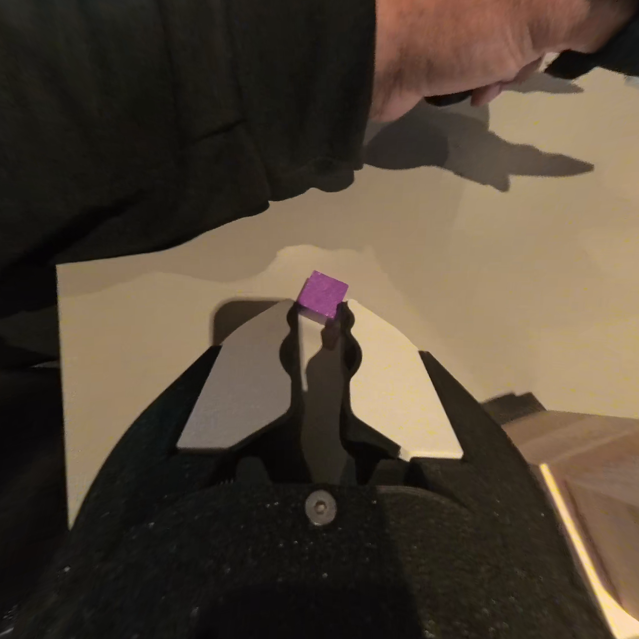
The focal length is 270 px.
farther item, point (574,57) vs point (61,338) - Point (61,338)
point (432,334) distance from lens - 155 mm
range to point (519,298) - 161 mm
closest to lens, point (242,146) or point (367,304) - Point (242,146)
